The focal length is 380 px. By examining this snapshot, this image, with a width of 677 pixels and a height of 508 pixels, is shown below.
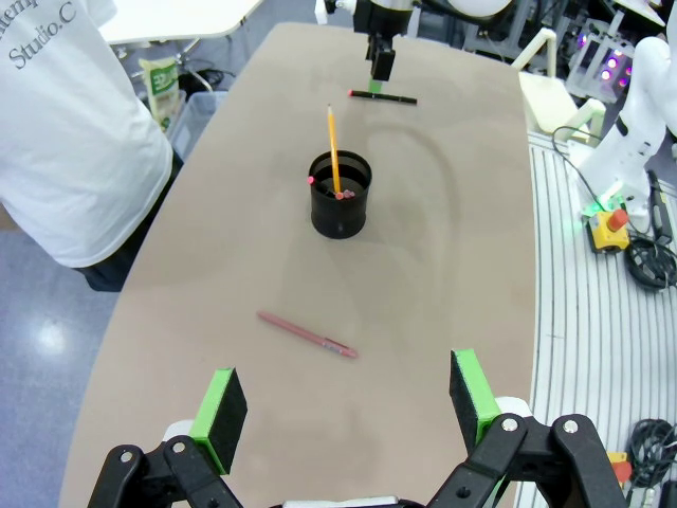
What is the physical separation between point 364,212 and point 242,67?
209.2cm

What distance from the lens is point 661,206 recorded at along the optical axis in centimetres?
74.8

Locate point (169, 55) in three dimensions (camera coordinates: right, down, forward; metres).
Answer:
(-1.163, -1.398, 2.172)

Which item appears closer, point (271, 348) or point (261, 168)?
point (271, 348)

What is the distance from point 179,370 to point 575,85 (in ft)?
9.52

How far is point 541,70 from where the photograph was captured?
2155 millimetres

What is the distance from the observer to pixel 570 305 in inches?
26.22

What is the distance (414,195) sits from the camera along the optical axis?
59.9 centimetres

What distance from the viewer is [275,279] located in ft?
1.74

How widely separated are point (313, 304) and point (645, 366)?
2.316 feet

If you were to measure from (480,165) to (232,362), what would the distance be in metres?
0.52

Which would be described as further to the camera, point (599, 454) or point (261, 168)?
point (261, 168)

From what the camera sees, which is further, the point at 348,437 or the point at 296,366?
the point at 296,366

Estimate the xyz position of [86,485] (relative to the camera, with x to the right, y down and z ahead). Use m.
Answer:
(-0.353, 0.310, 0.381)

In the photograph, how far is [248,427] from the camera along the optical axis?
0.44 metres

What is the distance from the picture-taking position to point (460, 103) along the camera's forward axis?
707 millimetres

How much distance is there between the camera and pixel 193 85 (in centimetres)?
194.8
